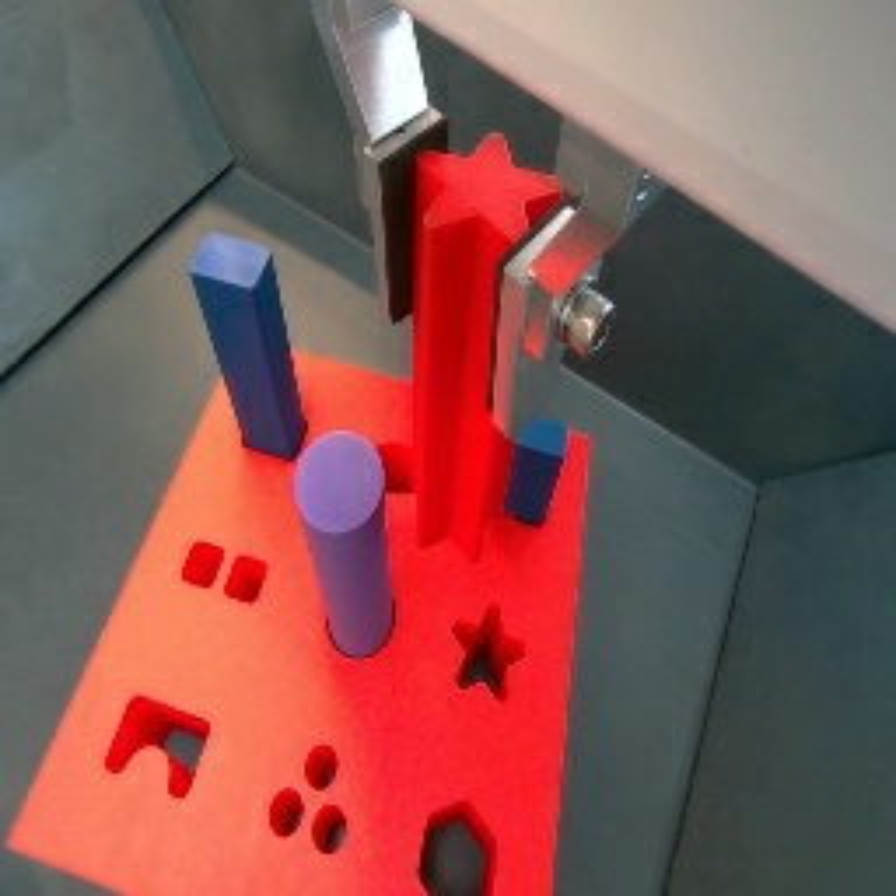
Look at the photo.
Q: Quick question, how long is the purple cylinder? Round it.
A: Approximately 0.10 metres.
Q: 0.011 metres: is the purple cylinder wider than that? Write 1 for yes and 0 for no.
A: 1
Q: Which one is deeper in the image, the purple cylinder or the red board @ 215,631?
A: I think the red board.
